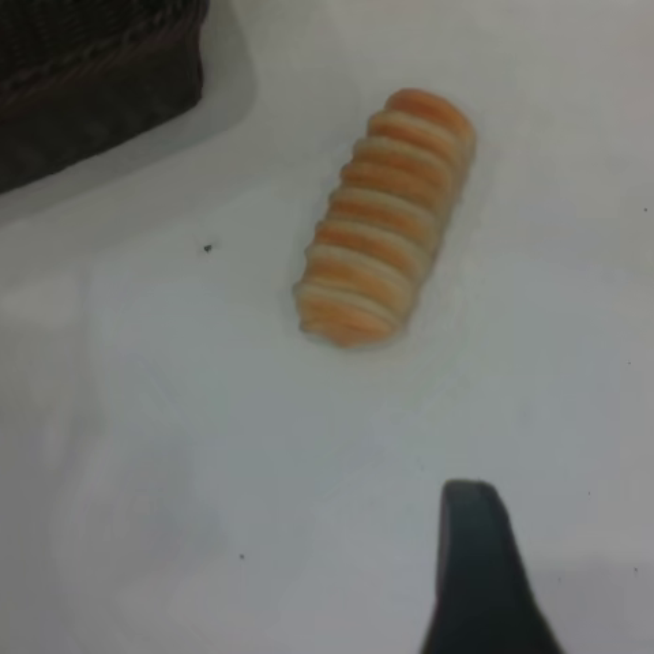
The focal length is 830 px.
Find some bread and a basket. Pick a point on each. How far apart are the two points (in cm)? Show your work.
Bread: at (383, 218), depth ≈ 42.6 cm
Basket: at (30, 109), depth ≈ 42.9 cm
Difference in the image plane ≈ 19.0 cm
Depth difference = 42.9 − 42.6 = 0.3 cm
Total distance = √(difference in the image plane² + depth difference²) = √(19.0² + 0.3²) = 19.0 cm
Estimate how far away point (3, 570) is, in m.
0.445
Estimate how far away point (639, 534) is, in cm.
40.3
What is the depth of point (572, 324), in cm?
43.8
